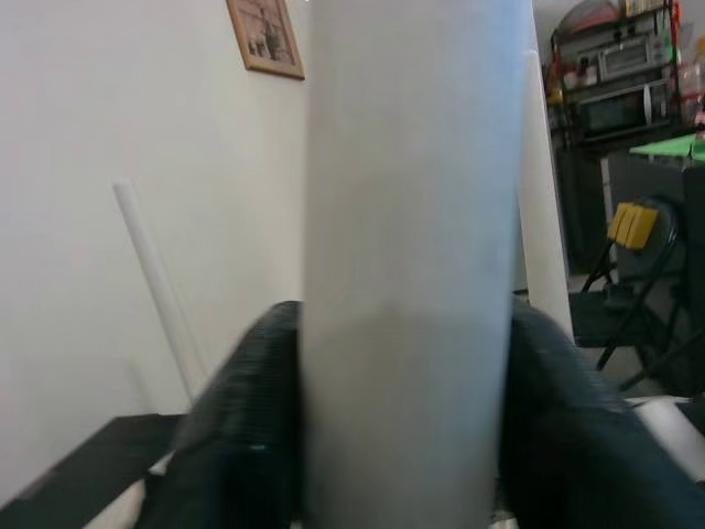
Question: So is the surface at [306, 504] further from the camera than 90mm, would you say?
(1) No
(2) Yes
Answer: 1

Question: From the viewpoint of this shot, is the surface at [321, 152] under 42mm away?
(1) Yes
(2) No
Answer: 2

Question: I want to know how far the surface at [469, 248] is from the camera.
(1) 29mm
(2) 61mm
(3) 7mm
(4) 14mm
Answer: 2

Question: How far is the surface at [576, 365] from where the picture was taken?
(1) 128mm
(2) 61mm
Answer: 2

Question: Estimate depth: the surface at [434, 421].
(1) 40mm
(2) 63mm
Answer: 2

